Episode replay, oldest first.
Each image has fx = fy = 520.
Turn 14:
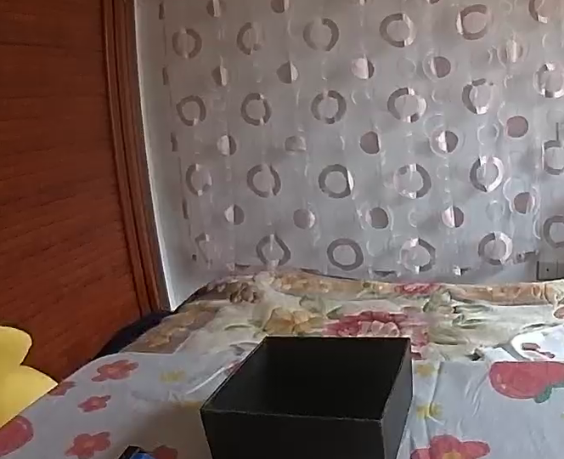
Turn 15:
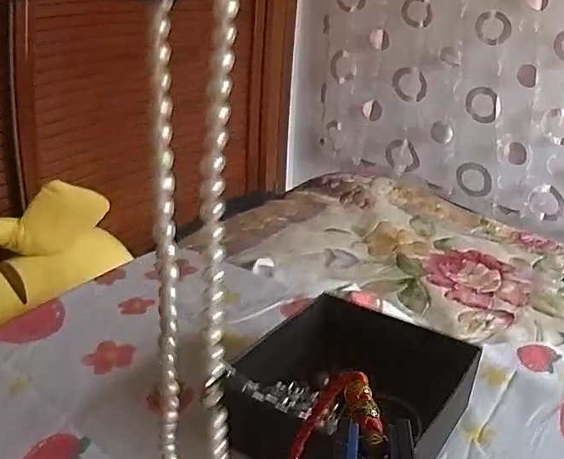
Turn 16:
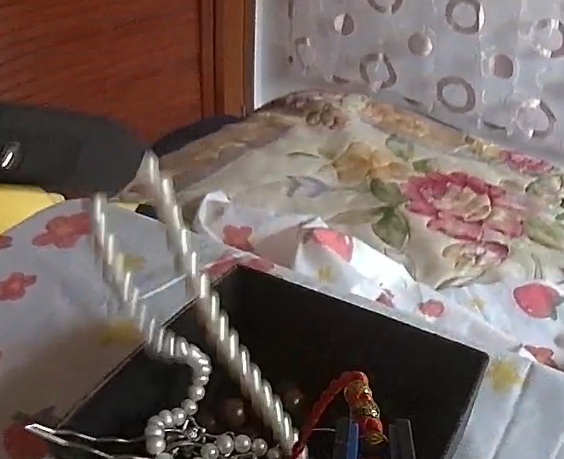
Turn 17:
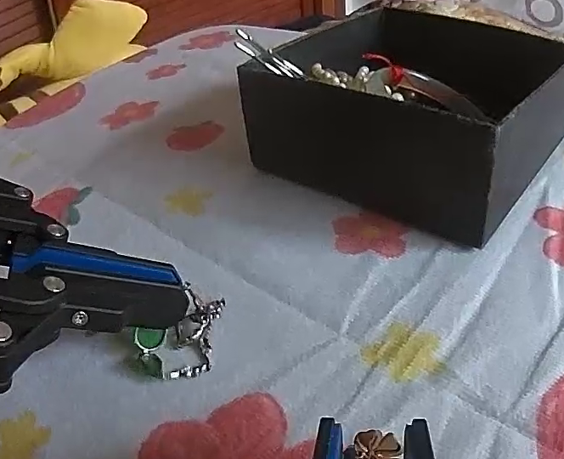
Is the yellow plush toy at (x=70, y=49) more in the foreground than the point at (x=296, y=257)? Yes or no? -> No
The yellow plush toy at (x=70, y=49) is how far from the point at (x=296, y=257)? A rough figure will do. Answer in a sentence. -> distance from the point at (x=296, y=257) to the yellow plush toy at (x=70, y=49) is roughly 0.6 m
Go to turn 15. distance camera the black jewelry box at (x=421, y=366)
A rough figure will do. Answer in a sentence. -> The black jewelry box at (x=421, y=366) lies at roughly 0.3 m from the camera.
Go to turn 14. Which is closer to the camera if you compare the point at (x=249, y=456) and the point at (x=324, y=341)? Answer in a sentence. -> Between the point at (x=249, y=456) and the point at (x=324, y=341), the one more in the foreground is the point at (x=249, y=456).
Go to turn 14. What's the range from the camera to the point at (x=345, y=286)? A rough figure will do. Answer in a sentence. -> The point at (x=345, y=286) lies at roughly 1.6 m from the camera.
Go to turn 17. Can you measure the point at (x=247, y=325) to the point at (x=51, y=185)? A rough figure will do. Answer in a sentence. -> The distance from the point at (x=247, y=325) to the point at (x=51, y=185) is 0.2 m.
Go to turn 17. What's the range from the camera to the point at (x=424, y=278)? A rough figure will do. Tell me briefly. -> The scene depth at the point at (x=424, y=278) is 0.2 m.
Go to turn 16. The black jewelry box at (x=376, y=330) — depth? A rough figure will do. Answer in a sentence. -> The black jewelry box at (x=376, y=330) sits 0.2 m from the camera.
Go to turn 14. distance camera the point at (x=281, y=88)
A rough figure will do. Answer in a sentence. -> In camera coordinates, the point at (x=281, y=88) has a depth of 2.2 m.
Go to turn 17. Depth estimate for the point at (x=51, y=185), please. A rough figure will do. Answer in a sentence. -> Seen from the camera, the point at (x=51, y=185) lies at a depth of 0.3 m.
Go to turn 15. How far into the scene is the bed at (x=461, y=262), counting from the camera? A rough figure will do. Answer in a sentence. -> From where the picture was taken, the bed at (x=461, y=262) is about 1.2 m away.
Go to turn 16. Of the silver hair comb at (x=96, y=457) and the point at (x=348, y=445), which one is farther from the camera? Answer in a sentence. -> Of the point at (x=348, y=445) and the silver hair comb at (x=96, y=457), the one farther from the camera is the silver hair comb at (x=96, y=457).
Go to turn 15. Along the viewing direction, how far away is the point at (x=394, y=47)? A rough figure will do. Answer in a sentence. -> The z-distance from the camera to the point at (x=394, y=47) is 2.1 m.
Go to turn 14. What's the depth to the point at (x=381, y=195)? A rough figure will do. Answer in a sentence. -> The image puts the point at (x=381, y=195) at a depth of 2.2 m.
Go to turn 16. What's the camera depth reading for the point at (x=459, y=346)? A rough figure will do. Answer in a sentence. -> Relative to the camera, the point at (x=459, y=346) sits at a depth of 0.2 m.
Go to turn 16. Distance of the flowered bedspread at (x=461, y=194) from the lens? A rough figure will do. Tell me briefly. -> The depth of the flowered bedspread at (x=461, y=194) is 1.0 m.
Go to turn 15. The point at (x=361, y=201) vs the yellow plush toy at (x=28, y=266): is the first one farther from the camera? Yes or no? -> Yes
